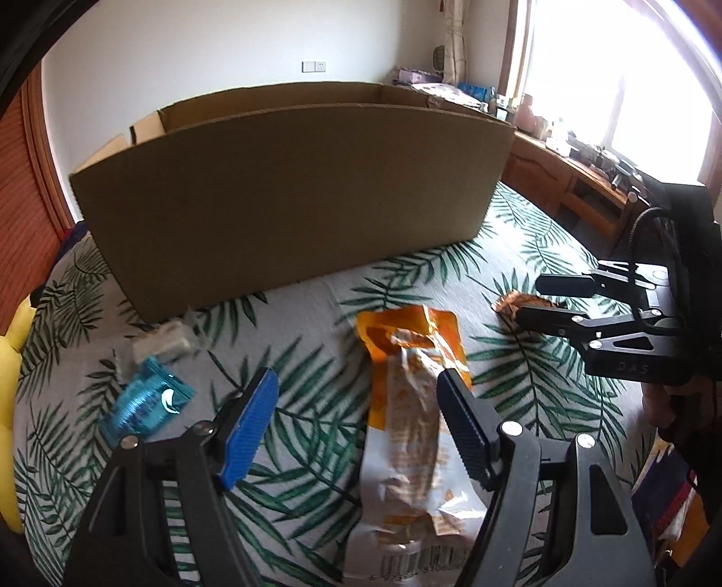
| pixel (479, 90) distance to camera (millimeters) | 1306 |
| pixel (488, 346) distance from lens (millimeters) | 173 |
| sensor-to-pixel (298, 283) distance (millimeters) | 197 |
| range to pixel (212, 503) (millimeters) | 44 |
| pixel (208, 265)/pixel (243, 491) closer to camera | pixel (243, 491) |
